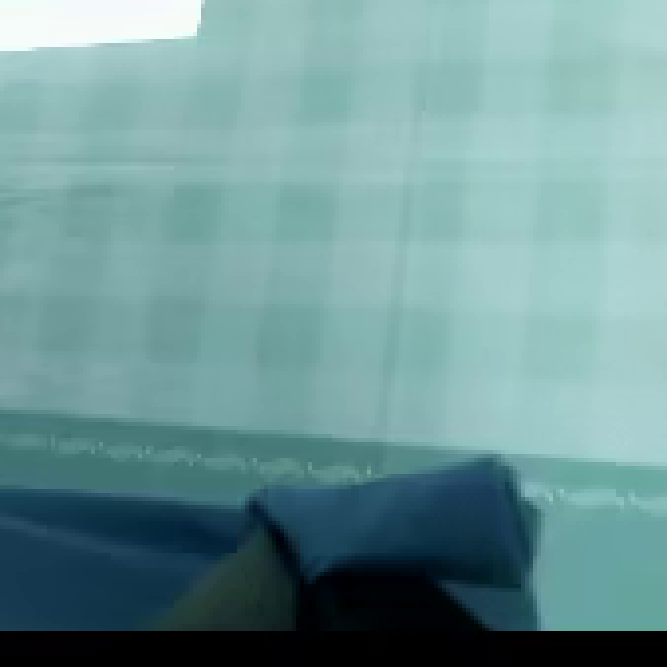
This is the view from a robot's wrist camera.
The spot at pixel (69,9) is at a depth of 64.1 cm.
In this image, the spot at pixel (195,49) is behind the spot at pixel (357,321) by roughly 9.2 cm.
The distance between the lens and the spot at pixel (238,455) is 52.3 cm.
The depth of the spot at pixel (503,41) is 54.9 cm.
